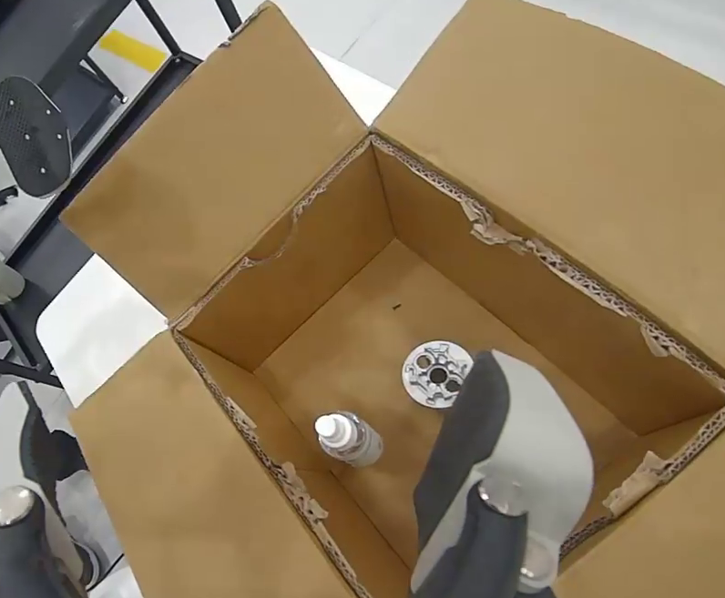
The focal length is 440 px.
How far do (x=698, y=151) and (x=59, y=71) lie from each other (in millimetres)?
727

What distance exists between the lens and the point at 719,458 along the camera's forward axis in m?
0.237

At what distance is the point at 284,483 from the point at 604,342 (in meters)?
0.236

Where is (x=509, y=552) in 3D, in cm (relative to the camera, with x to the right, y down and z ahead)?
(2.3, 3.9, 6.9)

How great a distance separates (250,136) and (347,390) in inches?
10.18

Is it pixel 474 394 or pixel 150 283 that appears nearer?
pixel 474 394

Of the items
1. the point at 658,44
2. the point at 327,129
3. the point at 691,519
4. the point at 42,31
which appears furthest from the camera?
the point at 658,44

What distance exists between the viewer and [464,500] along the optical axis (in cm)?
7.7

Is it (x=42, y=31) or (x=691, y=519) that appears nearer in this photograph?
(x=691, y=519)

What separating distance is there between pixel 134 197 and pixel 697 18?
1.531 meters

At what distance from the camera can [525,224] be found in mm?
309

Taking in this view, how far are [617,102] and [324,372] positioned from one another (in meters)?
0.323

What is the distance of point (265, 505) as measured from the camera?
0.276 m

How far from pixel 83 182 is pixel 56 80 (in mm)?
442

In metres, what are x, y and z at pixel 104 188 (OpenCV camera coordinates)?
(-0.191, -0.082, 0.308)

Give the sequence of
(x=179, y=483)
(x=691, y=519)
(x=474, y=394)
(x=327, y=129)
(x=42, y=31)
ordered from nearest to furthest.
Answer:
(x=474, y=394) < (x=691, y=519) < (x=179, y=483) < (x=327, y=129) < (x=42, y=31)

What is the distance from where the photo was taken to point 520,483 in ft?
0.261

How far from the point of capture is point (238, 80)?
326 mm

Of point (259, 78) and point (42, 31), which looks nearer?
point (259, 78)

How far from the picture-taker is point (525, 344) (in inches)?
17.12

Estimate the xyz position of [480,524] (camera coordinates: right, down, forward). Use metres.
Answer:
(0.019, 0.036, 0.072)

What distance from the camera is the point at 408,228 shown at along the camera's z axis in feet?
1.507

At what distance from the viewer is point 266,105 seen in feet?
1.122
